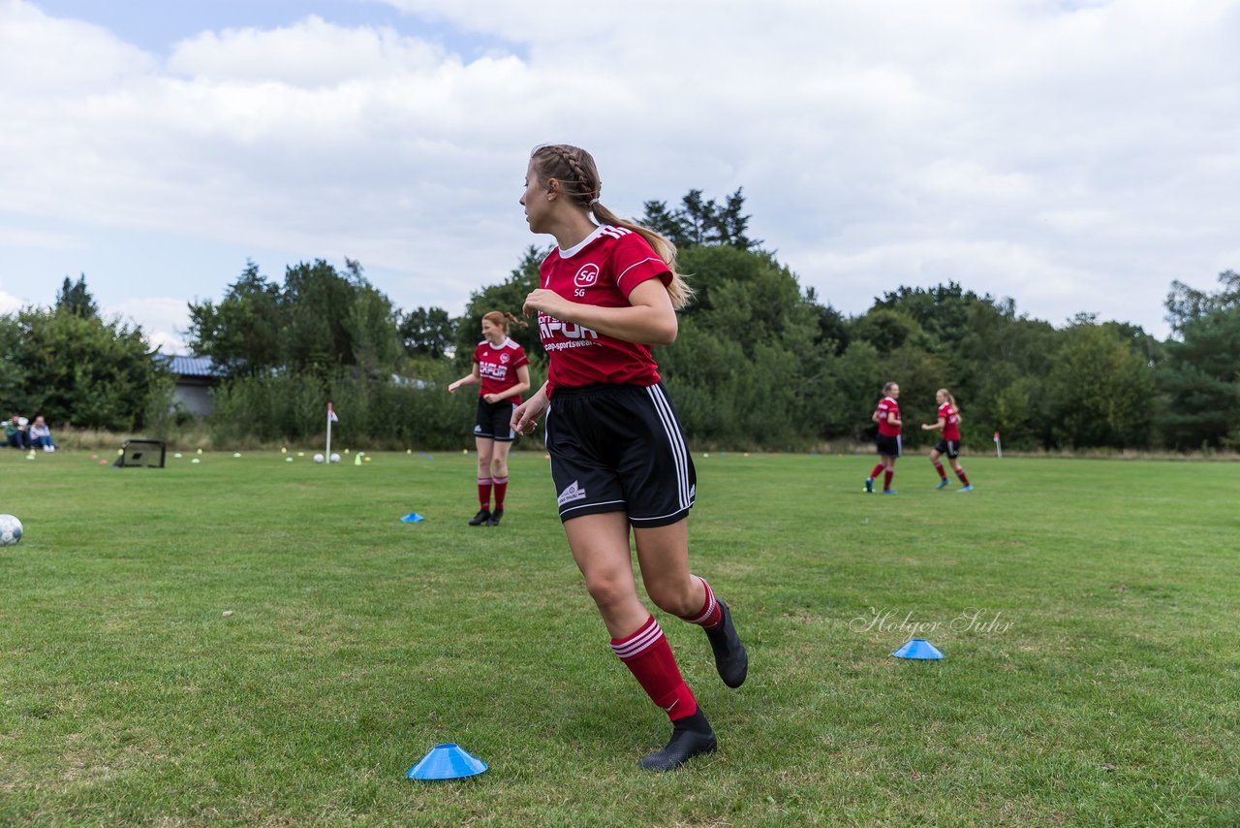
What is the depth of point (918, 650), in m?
4.80
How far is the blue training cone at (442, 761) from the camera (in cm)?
312.3
